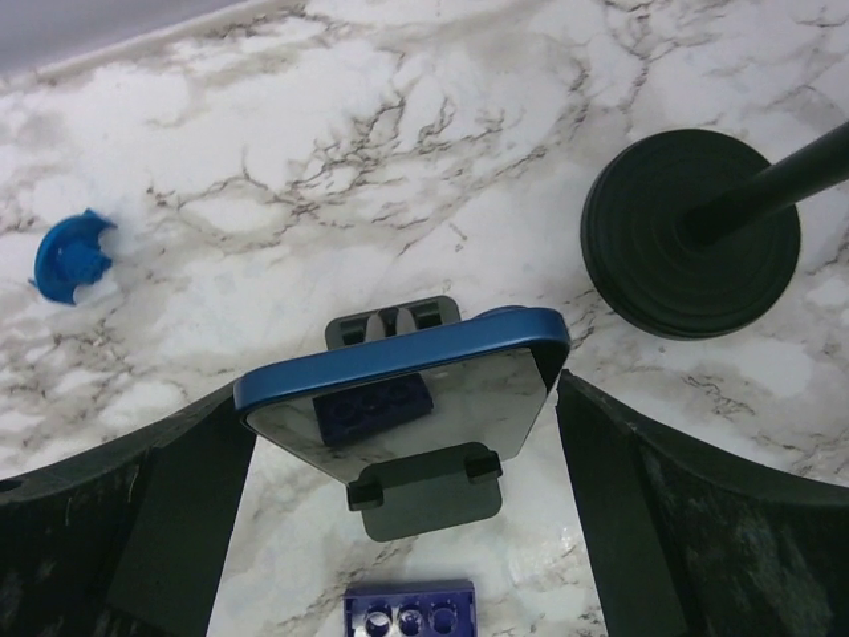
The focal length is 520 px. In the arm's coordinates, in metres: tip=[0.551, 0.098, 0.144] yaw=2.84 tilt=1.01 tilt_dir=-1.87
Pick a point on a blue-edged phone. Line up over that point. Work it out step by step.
Blue-edged phone: at (352, 408)
Going straight down, the gripper lands at: (406, 390)
Gap right in the image ≈ -0.010 m
Gap up in the image ≈ -0.004 m
Image right, in the arm's axes = (cos(yaw), sin(yaw)) = (cos(2.84), sin(2.84)) = (-0.955, 0.297)
Image up, in the arm's axes = (-sin(yaw), cos(yaw)) = (-0.297, -0.955)
Move = gap right · image right + gap up · image up = -0.010 · (-0.955, 0.297) + (-0.004) · (-0.297, -0.955) = (0.011, 0.001) m
Target = tip + move = (0.551, 0.098) + (0.011, 0.001) = (0.562, 0.099) m
Length of the move = √(0.011² + 0.001²) = 0.011 m
Lined up already (within 0.02 m)? 0.011 < 0.02, so yes
